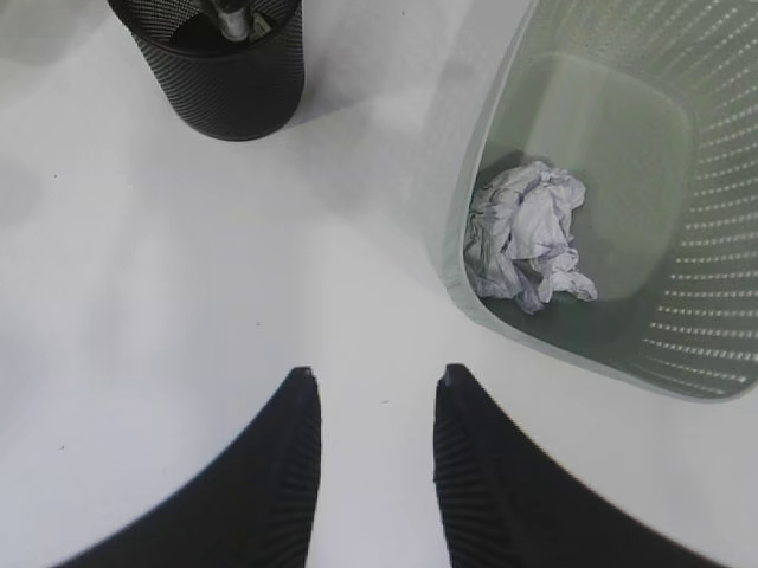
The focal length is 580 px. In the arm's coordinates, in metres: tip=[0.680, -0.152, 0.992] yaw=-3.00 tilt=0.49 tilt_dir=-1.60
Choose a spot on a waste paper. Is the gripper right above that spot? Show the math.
Waste paper: at (527, 232)
Going straight down, the gripper lands at: (335, 327)
Error right in the picture ≈ 0.093 m
Error up in the picture ≈ 0.049 m
Picture right, in the arm's axes = (cos(yaw), sin(yaw)) = (cos(-3.00), sin(-3.00)) = (-0.990, -0.141)
Picture up, in the arm's axes = (-sin(yaw), cos(yaw)) = (0.141, -0.990)
Move = error right · picture right + error up · picture up = 0.093 · (-0.990, -0.141) + 0.049 · (0.141, -0.990) = (-0.085, -0.062) m
Target = tip + move = (0.680, -0.152) + (-0.085, -0.062) = (0.595, -0.214) m
Length of the move = √((-0.085)² + (-0.062)²) = 0.105 m
Lined up (within 0.02 m)? 0.105 ≥ 0.02, so no
